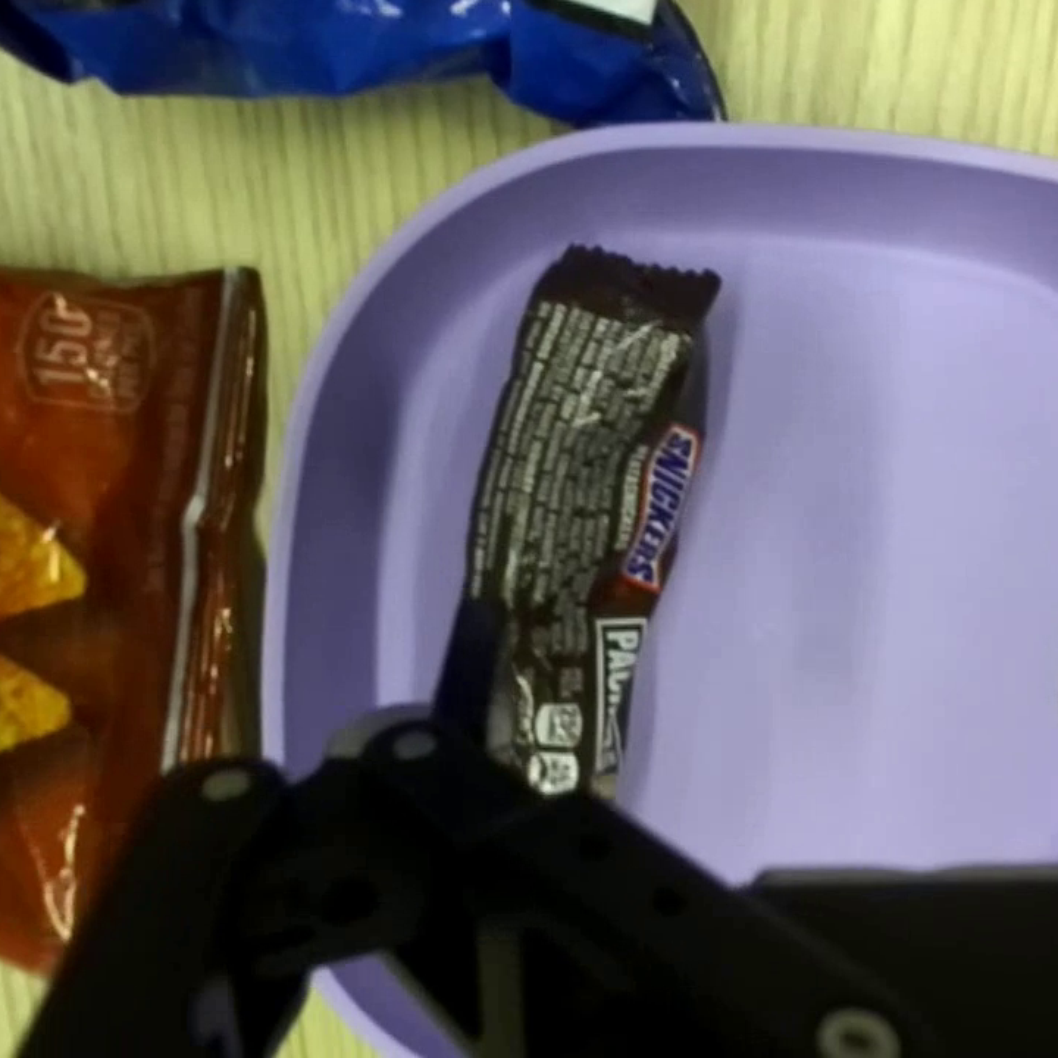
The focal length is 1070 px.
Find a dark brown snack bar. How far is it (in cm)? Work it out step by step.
Pixel: (597, 435)
Opposite edges: (476, 495), (676, 545)
Size in the image = sqrt((676 - 476)^2 + (545 - 495)^2) = 206 px
Physical size ≈ 3.7 cm
Depth = focal length * physical size / size in the image = 1070 * 3.7 / 206 = 19.2 cm
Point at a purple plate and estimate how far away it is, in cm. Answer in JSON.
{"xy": [1021, 423], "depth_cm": 21.2}
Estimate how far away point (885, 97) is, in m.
0.198
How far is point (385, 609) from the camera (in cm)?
20.9
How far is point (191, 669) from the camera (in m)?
0.192
